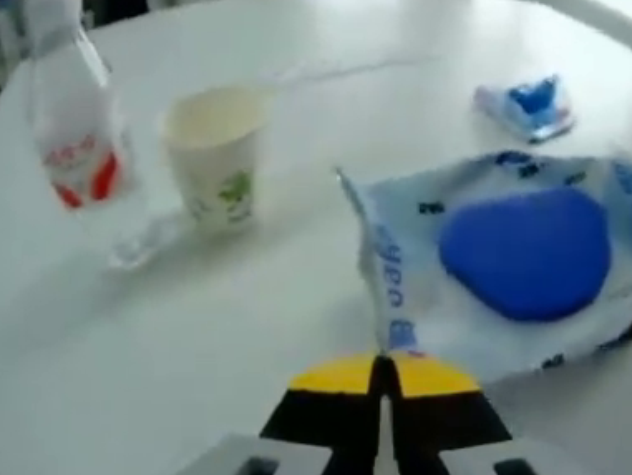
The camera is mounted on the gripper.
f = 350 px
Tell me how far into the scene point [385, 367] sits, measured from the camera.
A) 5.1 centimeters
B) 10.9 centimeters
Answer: B
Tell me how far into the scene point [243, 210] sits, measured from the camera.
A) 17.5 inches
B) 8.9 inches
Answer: B
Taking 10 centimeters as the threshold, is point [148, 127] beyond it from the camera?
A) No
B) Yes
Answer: B
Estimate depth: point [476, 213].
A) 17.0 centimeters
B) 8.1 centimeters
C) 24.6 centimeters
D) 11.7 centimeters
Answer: A
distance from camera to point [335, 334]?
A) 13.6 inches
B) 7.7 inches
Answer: B
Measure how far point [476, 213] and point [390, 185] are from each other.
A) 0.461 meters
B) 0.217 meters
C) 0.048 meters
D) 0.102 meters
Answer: C
